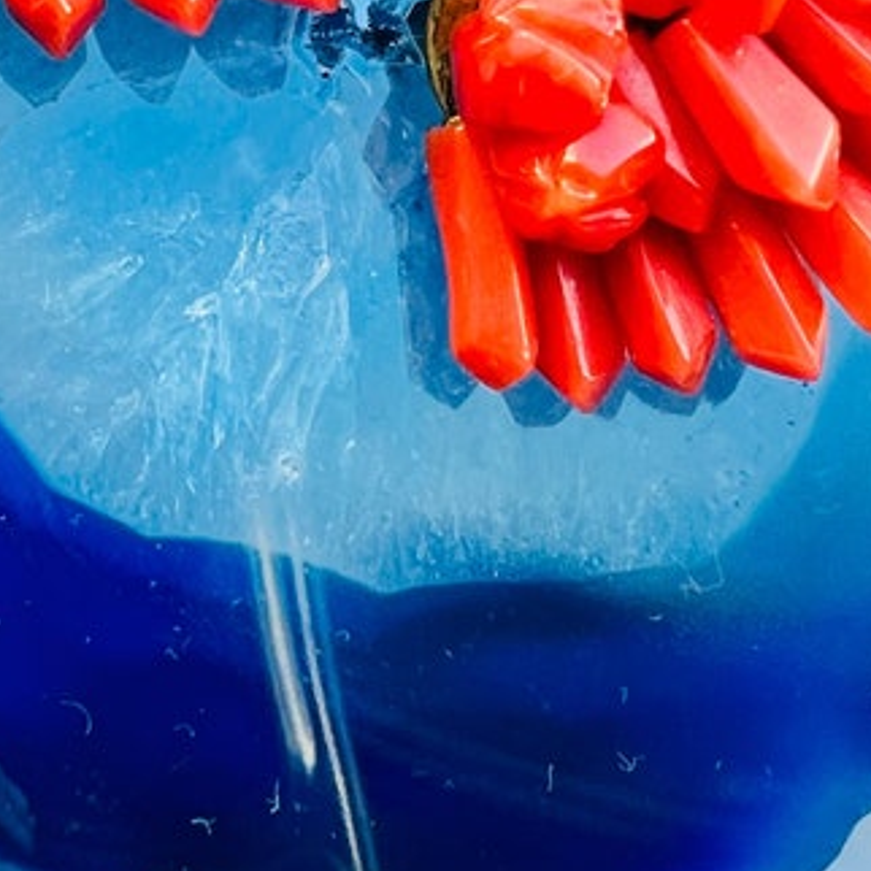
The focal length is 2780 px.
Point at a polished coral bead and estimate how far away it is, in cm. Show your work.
Pixel: (480, 263)
Opposite edges: (447, 123), (507, 382)
Apparent span = √((507 - 447)² + (382 - 123)²) = 266 px
Actual span ≈ 1.1 cm
Depth = focal length × actual span / apparent span = 2780 × 1.1 / 266 = 11.5 cm
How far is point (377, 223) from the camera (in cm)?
12.2
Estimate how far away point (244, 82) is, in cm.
12.1
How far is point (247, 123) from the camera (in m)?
0.12
